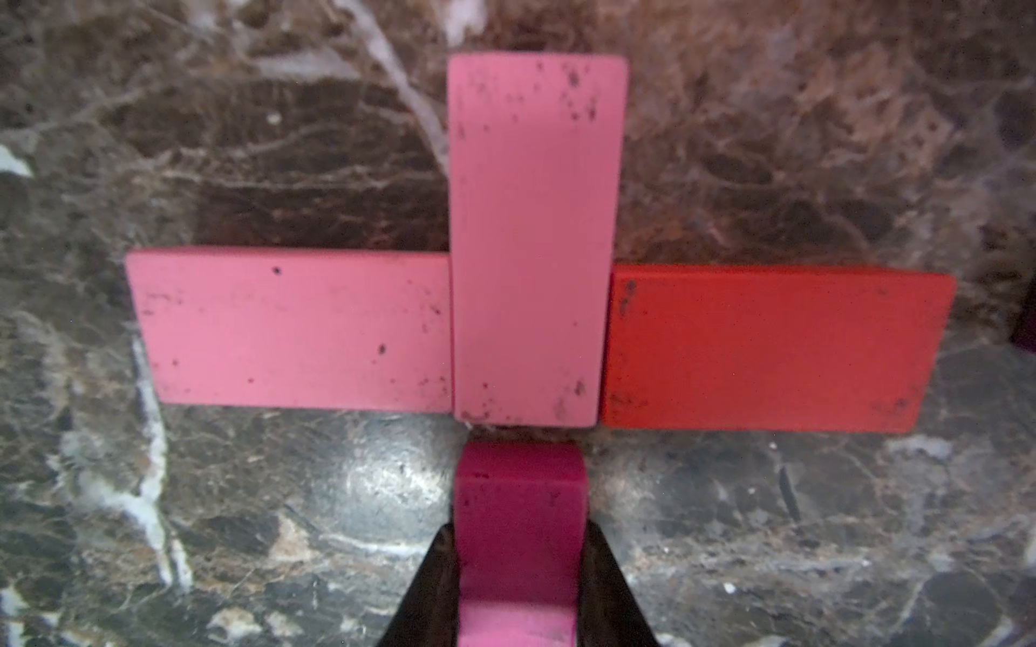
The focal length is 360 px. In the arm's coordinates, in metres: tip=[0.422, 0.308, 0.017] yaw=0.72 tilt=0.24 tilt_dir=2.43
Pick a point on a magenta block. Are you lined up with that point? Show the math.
Magenta block: pixel (519, 488)
Where the gripper would land: (515, 539)
Offset right in the image ≈ 0.001 m
Offset up in the image ≈ 0.023 m
Image right, in the arm's axes = (cos(yaw), sin(yaw)) = (cos(0.72), sin(0.72)) = (0.752, 0.659)
Image up, in the arm's axes = (-sin(yaw), cos(yaw)) = (-0.659, 0.752)
Move = offset right × image right + offset up × image up = 0.001 × (0.752, 0.659) + 0.023 × (-0.659, 0.752) = (-0.014, 0.018) m
New position = tip + move = (0.422, 0.308) + (-0.014, 0.018) = (0.408, 0.326) m
Length of the move = √((-0.014)² + 0.018²) = 0.023 m
Lined up (within 0.02 m)? 0.023 ≥ 0.02, so no
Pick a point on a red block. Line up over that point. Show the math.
Red block: pixel (774, 351)
Where the gripper would land: (515, 539)
Offset right in the image ≈ 0.049 m
Offset up in the image ≈ 0.053 m
Image right, in the arm's axes = (cos(yaw), sin(yaw)) = (cos(0.72), sin(0.72)) = (0.752, 0.659)
Image up, in the arm's axes = (-sin(yaw), cos(yaw)) = (-0.659, 0.752)
Move = offset right × image right + offset up × image up = 0.049 × (0.752, 0.659) + 0.053 × (-0.659, 0.752) = (0.002, 0.072) m
New position = tip + move = (0.422, 0.308) + (0.002, 0.072) = (0.424, 0.380) m
Length of the move = √(0.002² + 0.072²) = 0.072 m
Lined up to begin with (within 0.02 m)? 0.072 ≥ 0.02, so no
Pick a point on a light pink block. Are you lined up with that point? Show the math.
Light pink block: pixel (535, 235)
Where the gripper would land: (515, 539)
Offset right in the image ≈ 0.003 m
Offset up in the image ≈ 0.072 m
Image right, in the arm's axes = (cos(yaw), sin(yaw)) = (cos(0.72), sin(0.72)) = (0.752, 0.659)
Image up, in the arm's axes = (-sin(yaw), cos(yaw)) = (-0.659, 0.752)
Move = offset right × image right + offset up × image up = 0.003 × (0.752, 0.659) + 0.072 × (-0.659, 0.752) = (-0.045, 0.056) m
New position = tip + move = (0.422, 0.308) + (-0.045, 0.056) = (0.377, 0.364) m
Length of the move = √((-0.045)² + 0.056²) = 0.072 m
Lined up (within 0.02 m)? 0.072 ≥ 0.02, so no
